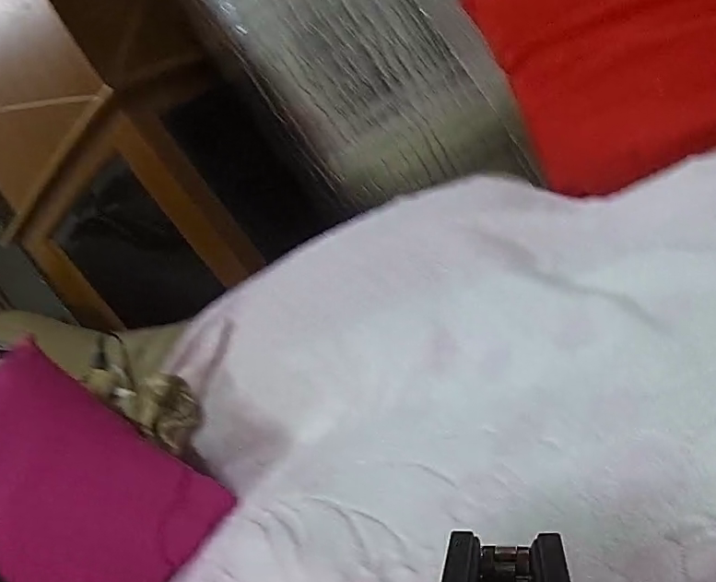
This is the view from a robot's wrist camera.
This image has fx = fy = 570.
**Question:** Which is at a greater distance from the camera, the point at (197, 412) or the point at (220, 65)?
**Answer:** The point at (220, 65)

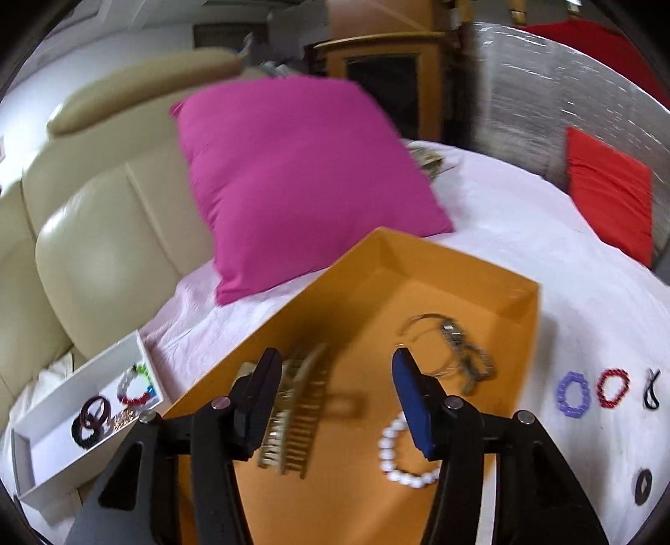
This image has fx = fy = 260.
**Question:** Which is at a greater distance from the camera, the point at (126, 189) or the point at (476, 111)?
**Answer:** The point at (476, 111)

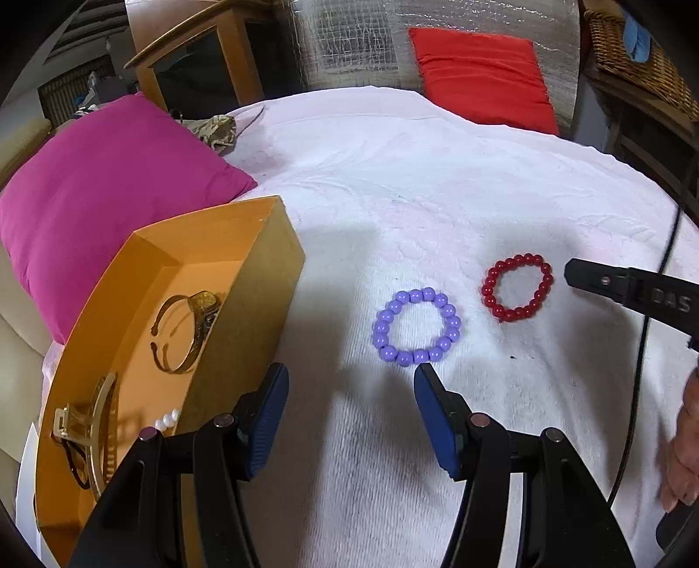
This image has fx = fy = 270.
**Question:** Which is at a greater distance from the camera, the point at (400, 96) or the point at (402, 444)?
**Answer:** The point at (400, 96)

